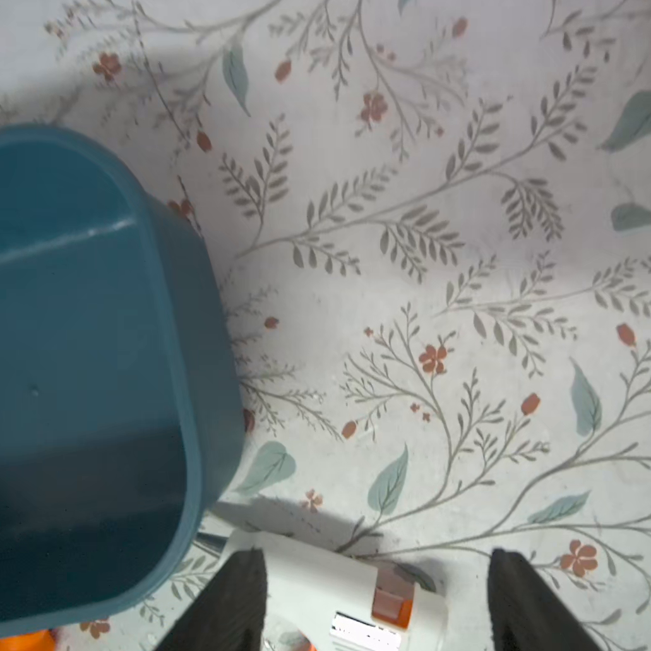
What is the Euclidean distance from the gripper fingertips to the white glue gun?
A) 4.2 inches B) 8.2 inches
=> A) 4.2 inches
